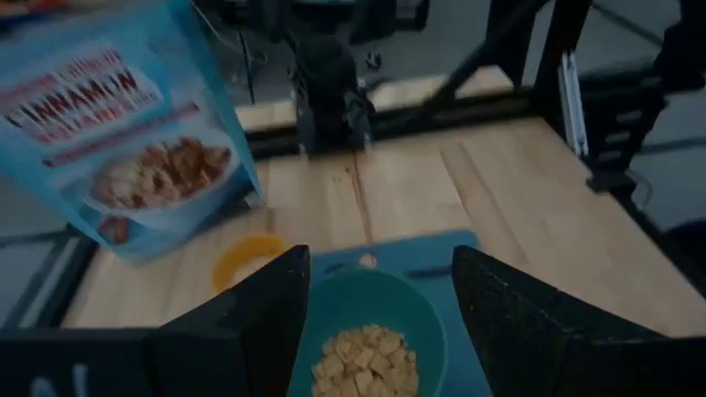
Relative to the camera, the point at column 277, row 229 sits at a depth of 51 cm.
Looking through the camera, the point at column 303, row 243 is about 48 cm away.
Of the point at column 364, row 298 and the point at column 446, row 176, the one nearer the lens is the point at column 364, row 298.
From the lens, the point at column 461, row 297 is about 10 cm away.
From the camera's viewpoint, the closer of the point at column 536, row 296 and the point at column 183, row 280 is the point at column 536, row 296.
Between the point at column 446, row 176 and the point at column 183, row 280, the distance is 40 cm.
